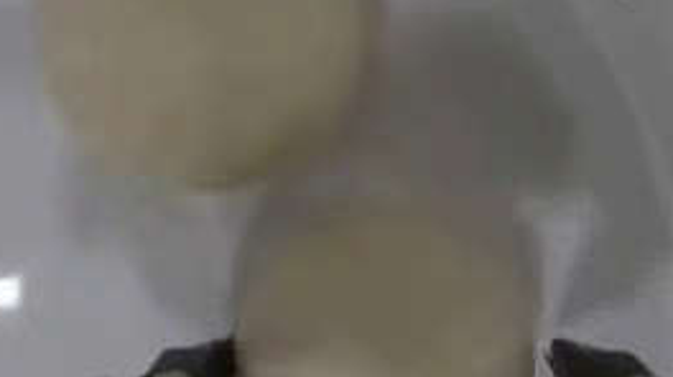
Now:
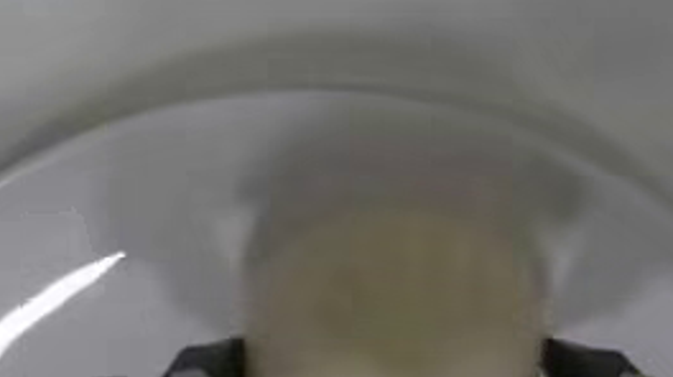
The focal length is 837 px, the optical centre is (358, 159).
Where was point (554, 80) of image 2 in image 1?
out of view
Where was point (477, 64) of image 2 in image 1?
out of view
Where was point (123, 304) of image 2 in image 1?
out of view
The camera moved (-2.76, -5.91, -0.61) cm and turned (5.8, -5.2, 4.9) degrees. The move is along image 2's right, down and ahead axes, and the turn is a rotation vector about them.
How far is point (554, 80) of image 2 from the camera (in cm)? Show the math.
In image 1: out of view, so can't triangulate
Depth ≈ 25.5 cm
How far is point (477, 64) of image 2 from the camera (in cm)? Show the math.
In image 1: out of view, so can't triangulate
Depth ≈ 25.4 cm
